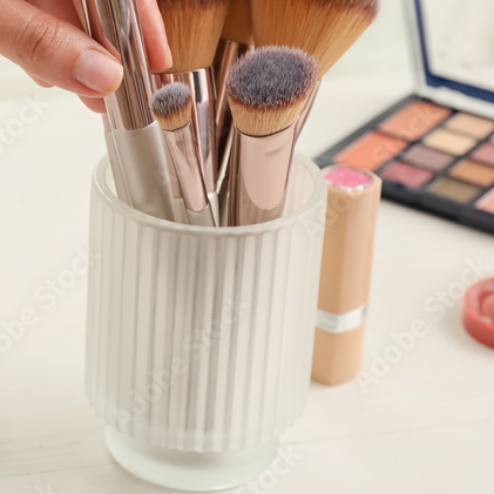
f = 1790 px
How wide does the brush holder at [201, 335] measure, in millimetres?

77 millimetres

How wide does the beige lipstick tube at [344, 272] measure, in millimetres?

18 millimetres

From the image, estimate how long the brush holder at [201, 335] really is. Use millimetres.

120 millimetres

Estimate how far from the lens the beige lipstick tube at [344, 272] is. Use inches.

26.2 inches

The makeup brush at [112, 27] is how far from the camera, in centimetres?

58.2 centimetres

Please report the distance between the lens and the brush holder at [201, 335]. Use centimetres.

59.8 centimetres

